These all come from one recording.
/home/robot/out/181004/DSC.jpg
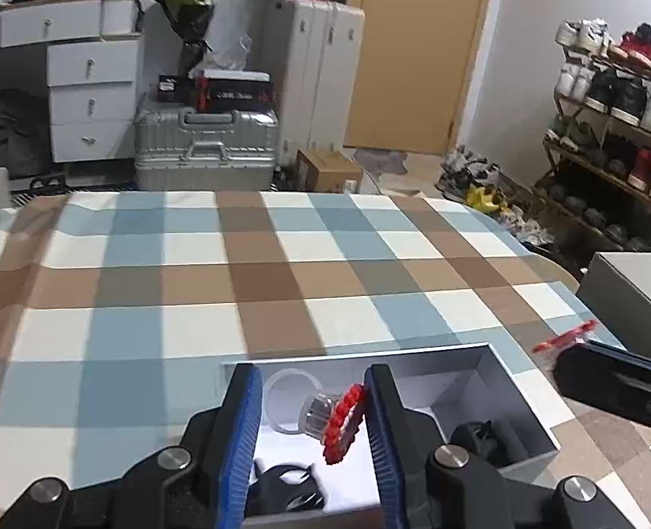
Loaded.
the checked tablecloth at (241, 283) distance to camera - 39.9 cm.
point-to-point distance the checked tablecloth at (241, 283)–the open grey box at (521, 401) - 26.5 cm.
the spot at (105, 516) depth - 6.2 cm.
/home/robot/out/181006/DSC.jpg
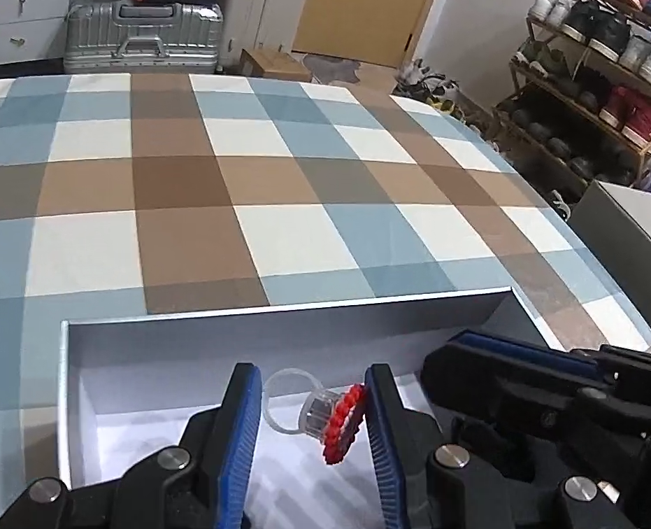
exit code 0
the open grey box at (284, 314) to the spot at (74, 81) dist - 37.4 cm.
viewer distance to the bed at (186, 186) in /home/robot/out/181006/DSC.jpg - 27.7 cm.
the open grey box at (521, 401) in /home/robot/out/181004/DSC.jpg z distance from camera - 24.2 cm.
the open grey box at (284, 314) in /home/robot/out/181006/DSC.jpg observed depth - 14.0 cm.
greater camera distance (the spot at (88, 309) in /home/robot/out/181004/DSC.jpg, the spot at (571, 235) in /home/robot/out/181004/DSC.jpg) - The spot at (571, 235) in /home/robot/out/181004/DSC.jpg.
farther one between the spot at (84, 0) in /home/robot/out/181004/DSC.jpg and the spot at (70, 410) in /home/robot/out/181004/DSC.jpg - The spot at (84, 0) in /home/robot/out/181004/DSC.jpg.
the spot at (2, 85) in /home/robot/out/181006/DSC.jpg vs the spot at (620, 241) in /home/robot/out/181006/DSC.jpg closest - The spot at (2, 85) in /home/robot/out/181006/DSC.jpg.
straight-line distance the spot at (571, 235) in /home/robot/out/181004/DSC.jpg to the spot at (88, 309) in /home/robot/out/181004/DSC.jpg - 170.4 cm.
